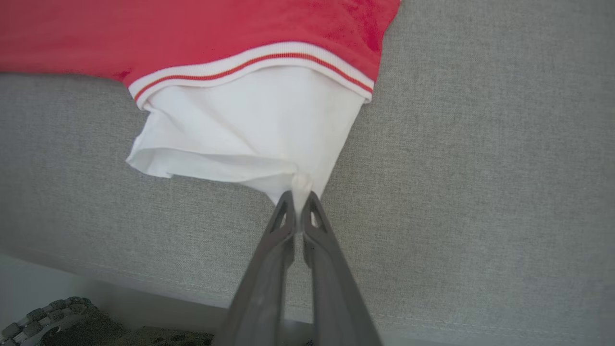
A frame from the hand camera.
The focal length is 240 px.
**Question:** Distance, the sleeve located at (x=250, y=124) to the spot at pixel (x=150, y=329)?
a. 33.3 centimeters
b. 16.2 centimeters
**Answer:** b

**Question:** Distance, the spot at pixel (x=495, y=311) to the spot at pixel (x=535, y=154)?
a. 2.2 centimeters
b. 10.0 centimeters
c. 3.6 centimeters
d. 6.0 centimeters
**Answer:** b

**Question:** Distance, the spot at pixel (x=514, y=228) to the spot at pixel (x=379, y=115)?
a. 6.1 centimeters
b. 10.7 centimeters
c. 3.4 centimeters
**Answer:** b

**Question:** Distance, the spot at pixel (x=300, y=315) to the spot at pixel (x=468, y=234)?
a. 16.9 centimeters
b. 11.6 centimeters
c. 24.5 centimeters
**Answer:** b

